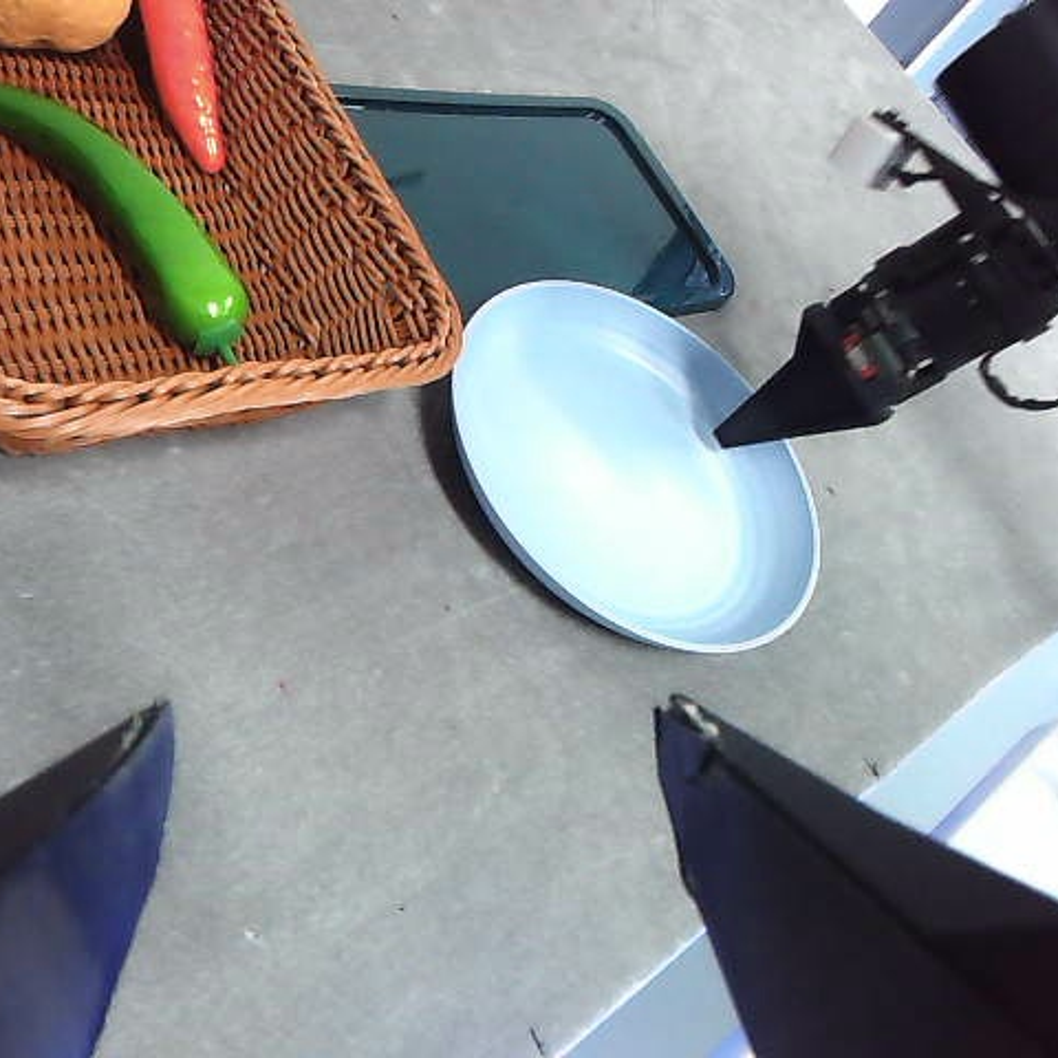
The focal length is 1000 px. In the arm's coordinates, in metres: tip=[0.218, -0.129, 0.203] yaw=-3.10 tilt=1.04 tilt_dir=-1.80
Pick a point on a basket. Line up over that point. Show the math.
Basket: at (362, 265)
Going straight down, the gripper lands at: (138, 1009)
Offset right in the picture ≈ 0.037 m
Offset up in the picture ≈ 0.266 m
Picture right, in the arm's axes = (cos(yaw), sin(yaw)) = (cos(-3.10), sin(-3.10)) = (-0.999, -0.042)
Picture up, in the arm's axes = (-sin(yaw), cos(yaw)) = (0.042, -0.999)
Move = offset right × picture right + offset up × picture up = 0.037 × (-0.999, -0.042) + 0.266 × (0.042, -0.999) = (-0.026, -0.267) m
New position = tip + move = (0.218, -0.129) + (-0.026, -0.267) = (0.192, -0.396) m
Length of the move = √((-0.026)² + (-0.267)²) = 0.268 m
Lined up already (within 0.02 m)? 0.268 ≥ 0.02, so no
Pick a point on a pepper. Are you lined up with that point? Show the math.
Pepper: at (91, 186)
Going straight down, the gripper lands at: (138, 1009)
Offset right in the picture ≈ -0.069 m
Offset up in the picture ≈ 0.272 m
Picture right, in the arm's axes = (cos(yaw), sin(yaw)) = (cos(-3.10), sin(-3.10)) = (-0.999, -0.042)
Picture up, in the arm's axes = (-sin(yaw), cos(yaw)) = (0.042, -0.999)
Move = offset right × picture right + offset up × picture up = -0.069 × (-0.999, -0.042) + 0.272 × (0.042, -0.999) = (0.080, -0.269) m
New position = tip + move = (0.218, -0.129) + (0.080, -0.269) = (0.298, -0.398) m
Length of the move = √(0.080² + (-0.269)²) = 0.281 m
Lined up (within 0.02 m)? 0.281 ≥ 0.02, so no
